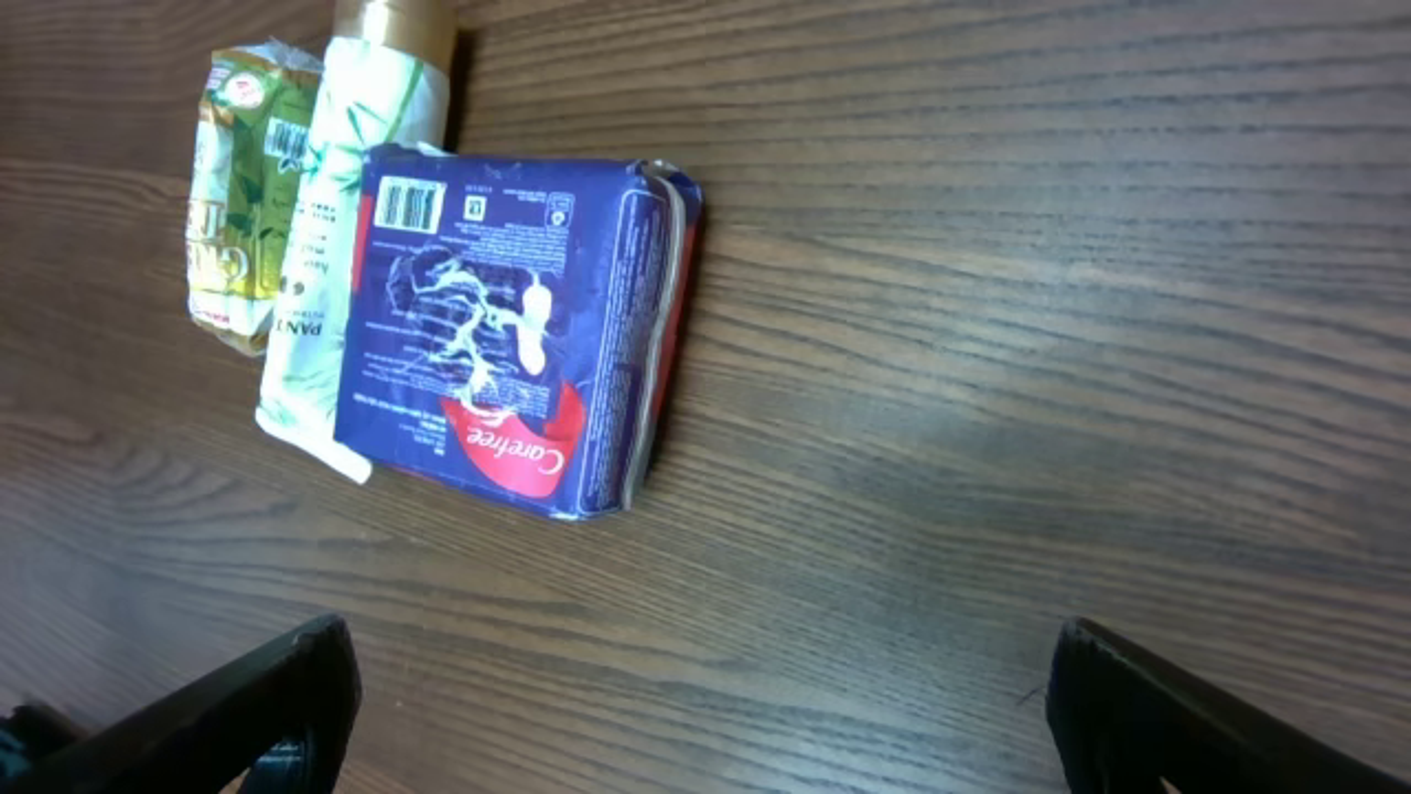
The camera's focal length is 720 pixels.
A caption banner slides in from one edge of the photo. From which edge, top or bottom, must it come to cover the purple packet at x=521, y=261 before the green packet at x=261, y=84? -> Bottom
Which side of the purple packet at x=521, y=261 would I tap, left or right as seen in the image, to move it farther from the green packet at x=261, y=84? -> Left
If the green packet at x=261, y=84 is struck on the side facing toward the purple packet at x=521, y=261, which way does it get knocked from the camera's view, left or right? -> Left
